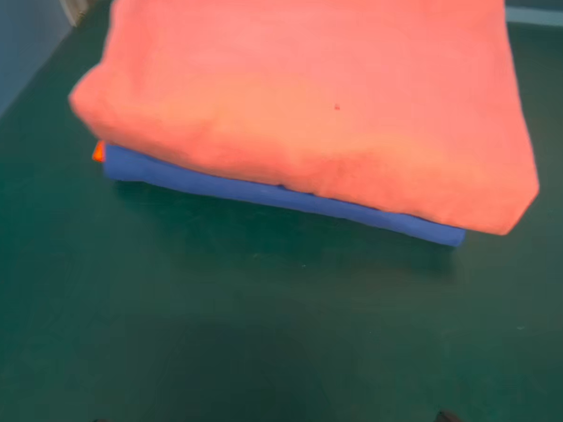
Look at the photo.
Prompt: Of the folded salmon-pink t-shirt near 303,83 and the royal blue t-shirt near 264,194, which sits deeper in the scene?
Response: The more distant is the royal blue t-shirt.

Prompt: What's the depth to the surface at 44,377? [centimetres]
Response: The camera is 15.5 centimetres from the surface at 44,377.

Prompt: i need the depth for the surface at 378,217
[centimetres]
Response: 20.2 centimetres.

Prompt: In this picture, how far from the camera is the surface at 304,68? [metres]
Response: The depth is 0.173 metres.

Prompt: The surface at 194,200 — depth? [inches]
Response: 8.6 inches.

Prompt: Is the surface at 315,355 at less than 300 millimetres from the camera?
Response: Yes

